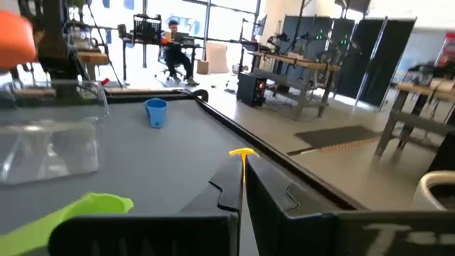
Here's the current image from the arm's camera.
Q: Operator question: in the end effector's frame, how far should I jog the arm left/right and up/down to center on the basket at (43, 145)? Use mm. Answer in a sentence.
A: Shift 286 mm left and 88 mm down.
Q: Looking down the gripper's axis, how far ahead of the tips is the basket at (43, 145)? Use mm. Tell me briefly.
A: About 217 mm.
